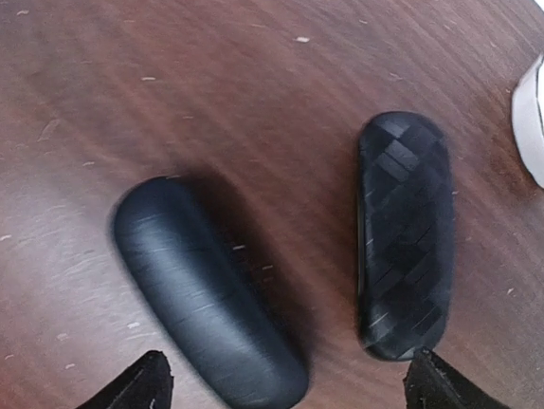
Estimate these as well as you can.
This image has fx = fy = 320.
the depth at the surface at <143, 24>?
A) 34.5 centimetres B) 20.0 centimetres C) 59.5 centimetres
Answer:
B
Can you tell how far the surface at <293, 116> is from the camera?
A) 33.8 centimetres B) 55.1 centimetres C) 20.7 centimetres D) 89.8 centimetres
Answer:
C
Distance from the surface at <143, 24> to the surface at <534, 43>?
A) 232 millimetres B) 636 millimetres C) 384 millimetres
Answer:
C
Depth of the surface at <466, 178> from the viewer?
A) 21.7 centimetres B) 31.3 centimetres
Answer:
A
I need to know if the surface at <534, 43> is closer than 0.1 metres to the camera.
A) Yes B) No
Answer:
B
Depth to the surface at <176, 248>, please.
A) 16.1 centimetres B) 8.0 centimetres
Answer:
A
